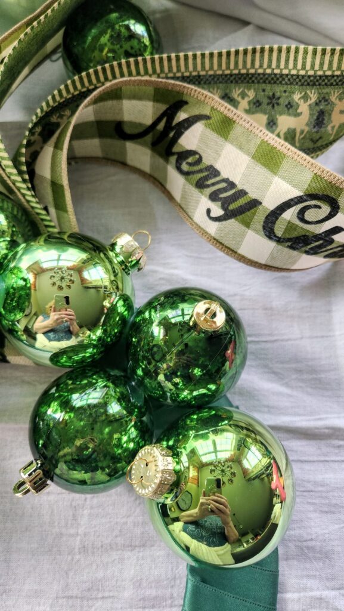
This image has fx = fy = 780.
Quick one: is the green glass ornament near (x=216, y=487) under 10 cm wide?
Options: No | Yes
Yes
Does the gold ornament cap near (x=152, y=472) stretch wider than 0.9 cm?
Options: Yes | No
Yes
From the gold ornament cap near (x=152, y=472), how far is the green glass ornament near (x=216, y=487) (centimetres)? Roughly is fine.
3 cm
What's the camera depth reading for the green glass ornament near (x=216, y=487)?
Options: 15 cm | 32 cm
32 cm
